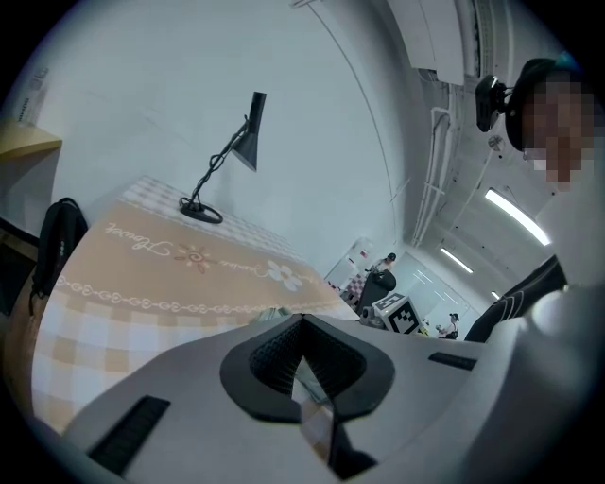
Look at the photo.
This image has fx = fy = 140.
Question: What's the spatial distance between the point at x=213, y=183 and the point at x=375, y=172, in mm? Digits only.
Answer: 1622

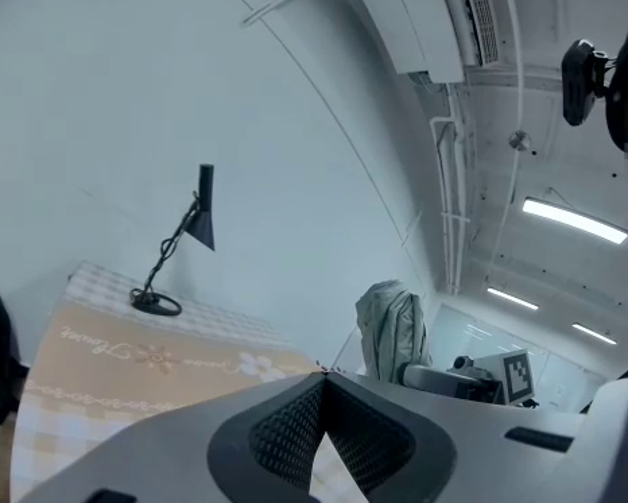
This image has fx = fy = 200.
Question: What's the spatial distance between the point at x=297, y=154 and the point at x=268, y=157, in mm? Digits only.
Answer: 192

